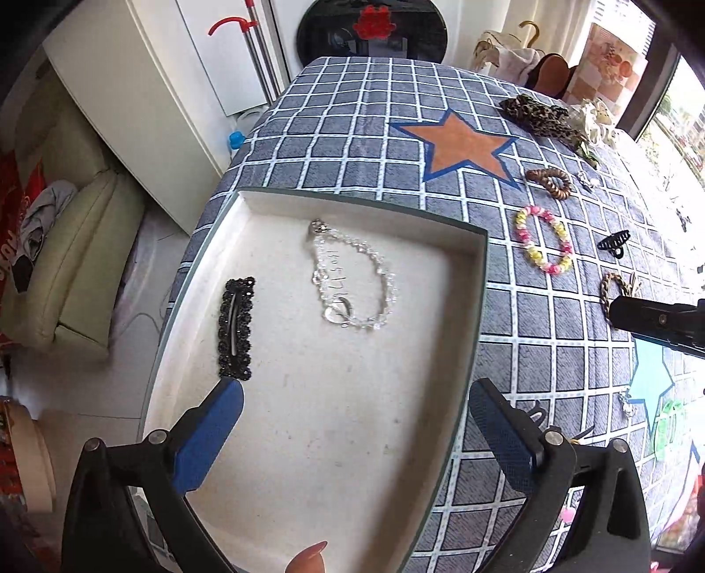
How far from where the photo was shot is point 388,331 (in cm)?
18.7

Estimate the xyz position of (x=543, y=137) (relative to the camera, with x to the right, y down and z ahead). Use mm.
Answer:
(263, -229, 262)

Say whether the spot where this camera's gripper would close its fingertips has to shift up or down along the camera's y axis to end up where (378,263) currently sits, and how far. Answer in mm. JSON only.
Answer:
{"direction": "up", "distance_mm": 63}

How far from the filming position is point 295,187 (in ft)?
0.81

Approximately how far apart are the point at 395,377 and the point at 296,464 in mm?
93

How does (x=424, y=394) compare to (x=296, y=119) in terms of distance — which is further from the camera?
(x=296, y=119)

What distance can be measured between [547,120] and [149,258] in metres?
1.32

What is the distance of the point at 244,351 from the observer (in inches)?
7.24

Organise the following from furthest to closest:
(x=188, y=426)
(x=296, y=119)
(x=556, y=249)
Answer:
(x=296, y=119)
(x=556, y=249)
(x=188, y=426)

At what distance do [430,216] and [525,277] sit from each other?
9.9 cm

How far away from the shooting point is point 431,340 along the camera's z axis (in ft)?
0.60

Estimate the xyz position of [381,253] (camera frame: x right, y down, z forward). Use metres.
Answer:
(0.020, -0.037, 0.207)

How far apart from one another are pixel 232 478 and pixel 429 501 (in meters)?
0.14

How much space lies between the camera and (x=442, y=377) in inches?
6.83

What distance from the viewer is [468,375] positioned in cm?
14.4

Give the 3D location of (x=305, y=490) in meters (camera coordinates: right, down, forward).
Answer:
(-0.035, 0.131, 0.153)

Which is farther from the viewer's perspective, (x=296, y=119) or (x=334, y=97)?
(x=334, y=97)

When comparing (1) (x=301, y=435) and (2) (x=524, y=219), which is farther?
(2) (x=524, y=219)

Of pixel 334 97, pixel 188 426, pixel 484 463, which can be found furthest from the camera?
pixel 334 97

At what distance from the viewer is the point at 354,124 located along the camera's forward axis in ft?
0.89

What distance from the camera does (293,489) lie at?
0.15 metres

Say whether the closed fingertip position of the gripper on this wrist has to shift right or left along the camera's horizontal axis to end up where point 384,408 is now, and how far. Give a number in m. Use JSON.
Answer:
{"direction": "right", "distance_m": 0.019}

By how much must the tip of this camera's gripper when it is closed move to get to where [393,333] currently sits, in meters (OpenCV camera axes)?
(0.027, -0.012, 0.056)

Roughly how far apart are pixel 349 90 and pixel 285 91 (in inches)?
4.26

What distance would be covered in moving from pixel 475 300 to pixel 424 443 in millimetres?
102

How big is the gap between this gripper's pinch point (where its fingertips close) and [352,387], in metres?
0.05

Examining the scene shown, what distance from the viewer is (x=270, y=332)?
7.61 inches
